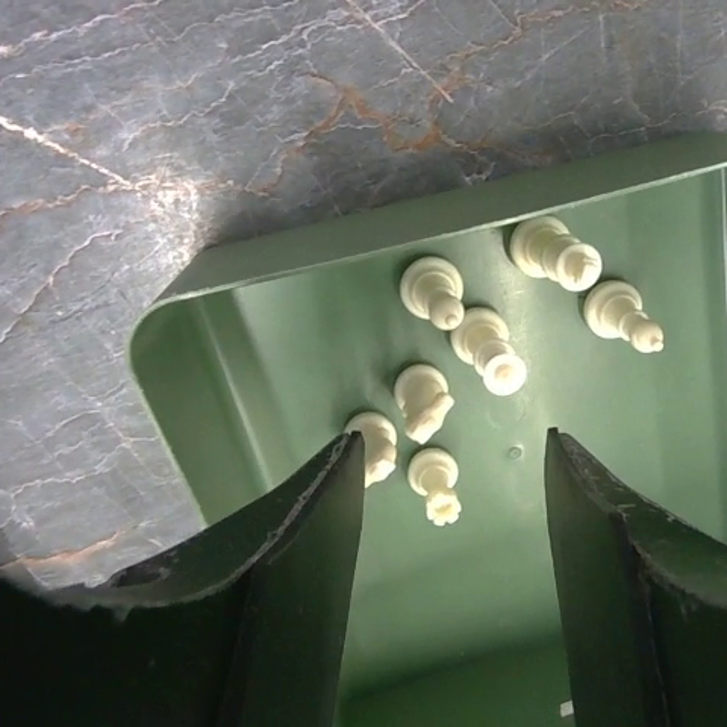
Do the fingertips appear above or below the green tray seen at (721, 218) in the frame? below
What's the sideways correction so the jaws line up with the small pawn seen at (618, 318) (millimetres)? right 53 millimetres
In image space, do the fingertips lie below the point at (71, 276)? yes
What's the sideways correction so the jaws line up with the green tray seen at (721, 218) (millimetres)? right 90 millimetres
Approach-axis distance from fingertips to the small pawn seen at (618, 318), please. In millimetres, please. 66 millimetres
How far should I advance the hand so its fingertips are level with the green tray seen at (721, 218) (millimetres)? 98 millimetres
